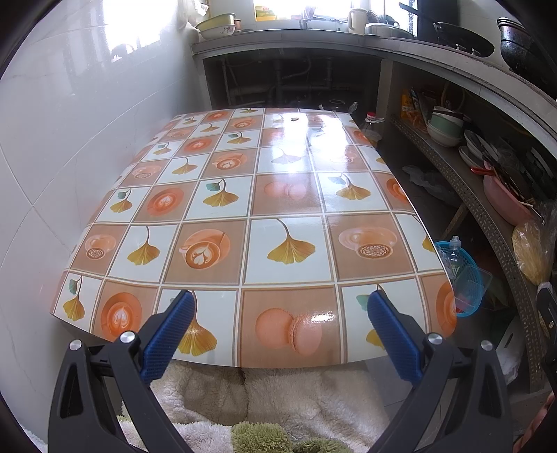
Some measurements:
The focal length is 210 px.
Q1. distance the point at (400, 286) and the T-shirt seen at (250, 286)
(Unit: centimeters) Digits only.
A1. not found

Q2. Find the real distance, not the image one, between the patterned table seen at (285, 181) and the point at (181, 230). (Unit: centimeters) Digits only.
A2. 16.5

